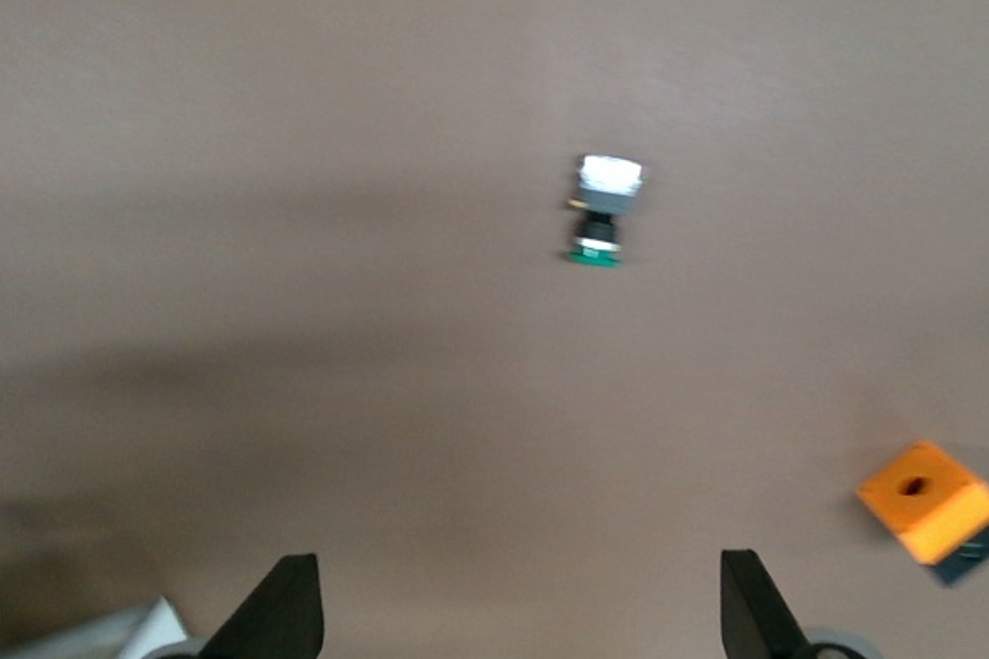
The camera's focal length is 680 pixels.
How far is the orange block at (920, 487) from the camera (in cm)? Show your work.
Real size ≈ 8.1 cm
Endpoints: (894, 459), (967, 538)
Apparent size = sqrt((967 - 894)^2 + (538 - 459)^2) = 108 px
Depth = focal length * real size / apparent size = 680 * 8.1 / 108 = 51.0 cm
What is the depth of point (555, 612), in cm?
59.5
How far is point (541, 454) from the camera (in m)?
0.556
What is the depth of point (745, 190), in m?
0.513
